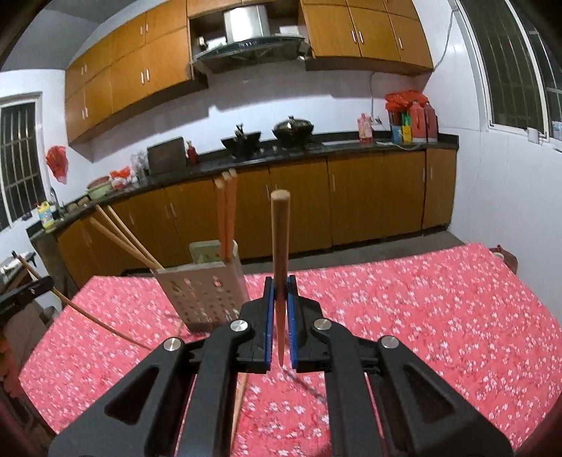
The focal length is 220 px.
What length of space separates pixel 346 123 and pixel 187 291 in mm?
1881

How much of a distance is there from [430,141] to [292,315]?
1968 millimetres

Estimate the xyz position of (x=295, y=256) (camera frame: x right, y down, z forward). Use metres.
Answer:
(0.116, 0.210, 1.646)

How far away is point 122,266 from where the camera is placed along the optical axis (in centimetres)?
161.3

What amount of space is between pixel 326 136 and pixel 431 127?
0.964 metres

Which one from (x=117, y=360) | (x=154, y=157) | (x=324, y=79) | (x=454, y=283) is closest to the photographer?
(x=117, y=360)

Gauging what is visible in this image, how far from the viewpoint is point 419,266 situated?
1.315 ft

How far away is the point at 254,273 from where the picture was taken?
59.67 inches

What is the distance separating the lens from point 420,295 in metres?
0.329

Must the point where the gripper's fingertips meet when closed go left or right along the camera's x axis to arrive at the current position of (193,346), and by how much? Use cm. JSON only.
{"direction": "left", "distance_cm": 3.5}

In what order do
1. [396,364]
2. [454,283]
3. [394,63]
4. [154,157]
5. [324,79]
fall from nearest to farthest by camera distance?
[396,364]
[454,283]
[394,63]
[324,79]
[154,157]

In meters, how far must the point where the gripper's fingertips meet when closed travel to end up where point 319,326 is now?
0.054

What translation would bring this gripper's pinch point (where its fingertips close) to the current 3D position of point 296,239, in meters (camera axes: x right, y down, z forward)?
(0.115, 0.040, 1.417)

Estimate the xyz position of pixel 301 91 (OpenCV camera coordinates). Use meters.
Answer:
(0.179, -1.176, 1.588)

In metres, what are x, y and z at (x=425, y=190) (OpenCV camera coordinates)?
(1.115, -0.296, 1.378)

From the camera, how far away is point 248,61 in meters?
1.357

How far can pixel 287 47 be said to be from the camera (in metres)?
1.189

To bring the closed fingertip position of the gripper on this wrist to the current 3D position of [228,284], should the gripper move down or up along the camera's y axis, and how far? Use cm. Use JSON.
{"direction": "down", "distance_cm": 4.1}

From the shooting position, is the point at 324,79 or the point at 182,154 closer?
the point at 324,79

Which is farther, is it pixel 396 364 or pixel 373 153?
pixel 373 153

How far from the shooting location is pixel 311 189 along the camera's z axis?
1387mm

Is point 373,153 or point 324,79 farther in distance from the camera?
point 324,79

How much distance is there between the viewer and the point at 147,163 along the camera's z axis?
5.725 feet

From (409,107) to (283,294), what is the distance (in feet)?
6.378

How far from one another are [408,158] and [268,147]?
3.586 ft

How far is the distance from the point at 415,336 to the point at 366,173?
1265 mm

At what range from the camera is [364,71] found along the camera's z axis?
148.5 centimetres
